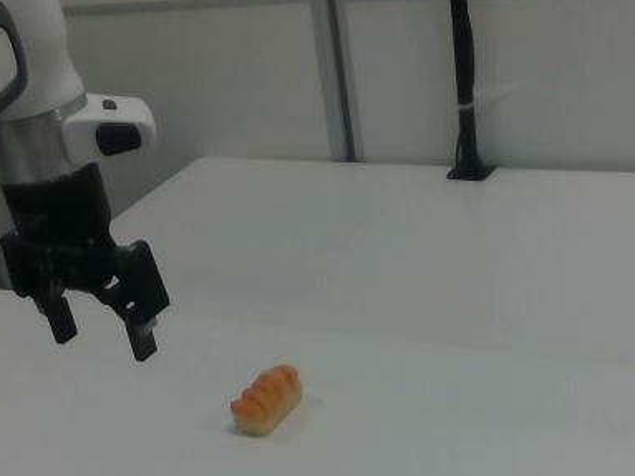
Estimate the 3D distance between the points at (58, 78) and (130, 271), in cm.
14.8
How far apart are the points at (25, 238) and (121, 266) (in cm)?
7.8
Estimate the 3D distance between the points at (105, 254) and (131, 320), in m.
0.057
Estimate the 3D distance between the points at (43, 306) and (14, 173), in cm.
15.3
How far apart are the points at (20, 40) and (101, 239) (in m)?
0.162
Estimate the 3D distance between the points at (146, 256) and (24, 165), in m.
0.114
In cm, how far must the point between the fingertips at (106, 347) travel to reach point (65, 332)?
4.5
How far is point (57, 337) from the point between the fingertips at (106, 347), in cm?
4.7
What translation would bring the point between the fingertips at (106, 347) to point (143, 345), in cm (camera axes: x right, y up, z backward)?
3.8, 0.0, 3.9
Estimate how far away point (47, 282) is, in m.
0.828
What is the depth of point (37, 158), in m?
0.727
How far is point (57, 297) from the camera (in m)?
0.868
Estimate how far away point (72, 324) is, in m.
0.887
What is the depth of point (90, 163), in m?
0.786
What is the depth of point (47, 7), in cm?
69.5
